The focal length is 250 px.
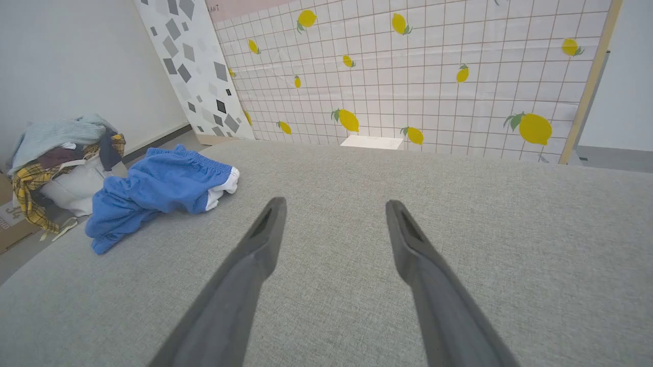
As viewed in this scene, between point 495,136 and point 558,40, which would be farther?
point 495,136

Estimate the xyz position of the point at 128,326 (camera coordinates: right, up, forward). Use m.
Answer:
(-0.180, -0.132, 0.222)

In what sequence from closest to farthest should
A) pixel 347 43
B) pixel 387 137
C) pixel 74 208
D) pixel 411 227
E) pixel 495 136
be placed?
pixel 411 227 → pixel 495 136 → pixel 347 43 → pixel 387 137 → pixel 74 208

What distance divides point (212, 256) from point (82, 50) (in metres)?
1.870

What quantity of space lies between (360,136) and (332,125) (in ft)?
0.415

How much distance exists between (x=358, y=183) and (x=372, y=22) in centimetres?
63.9

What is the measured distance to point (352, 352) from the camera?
6.66 inches

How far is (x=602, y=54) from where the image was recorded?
1.750ft

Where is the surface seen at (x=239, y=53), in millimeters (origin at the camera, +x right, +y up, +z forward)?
(-369, 544, 1057)

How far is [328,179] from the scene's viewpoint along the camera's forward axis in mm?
352

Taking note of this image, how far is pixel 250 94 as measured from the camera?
3.796 feet

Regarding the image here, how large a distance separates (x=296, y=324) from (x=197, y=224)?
0.654ft

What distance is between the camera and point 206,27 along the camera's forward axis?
105.7 cm

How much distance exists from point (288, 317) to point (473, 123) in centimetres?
78.6

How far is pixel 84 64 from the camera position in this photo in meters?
1.385

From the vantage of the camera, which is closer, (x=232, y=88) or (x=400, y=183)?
(x=400, y=183)

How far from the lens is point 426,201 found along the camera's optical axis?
10.94 inches

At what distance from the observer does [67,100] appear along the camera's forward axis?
4.465 feet

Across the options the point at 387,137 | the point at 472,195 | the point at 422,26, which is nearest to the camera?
the point at 472,195

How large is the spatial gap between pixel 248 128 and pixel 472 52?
1.019 m

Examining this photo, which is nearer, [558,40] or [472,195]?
[472,195]

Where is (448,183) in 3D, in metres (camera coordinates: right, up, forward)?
(0.144, -0.002, 0.299)

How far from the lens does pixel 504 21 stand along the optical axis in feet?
1.953
